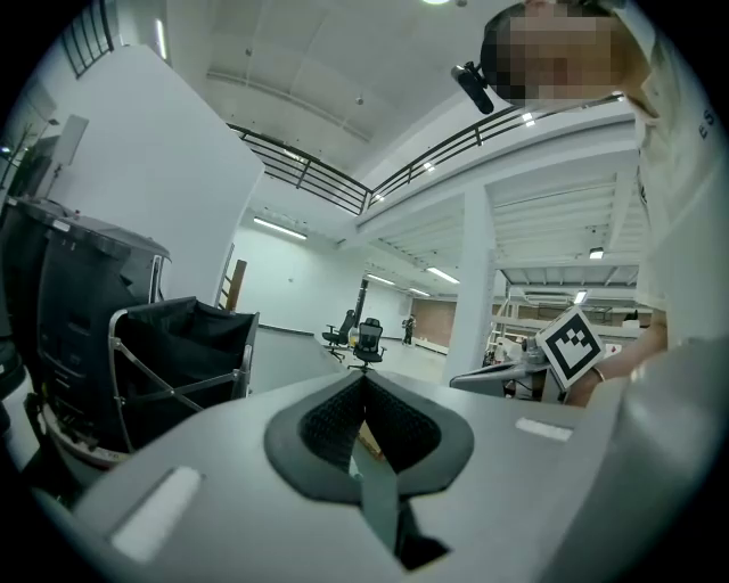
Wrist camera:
I need to know which of the spot at pixel (489, 202) and the spot at pixel (361, 329) is farther from the camera.
A. the spot at pixel (489, 202) B. the spot at pixel (361, 329)
-> B
Who's farther from the camera here, the spot at pixel (472, 301) or the spot at pixel (302, 139)?
A. the spot at pixel (302, 139) B. the spot at pixel (472, 301)
-> A
Depth estimate for the spot at pixel (393, 336), please.
A. 10.60 metres B. 5.84 metres
-> B
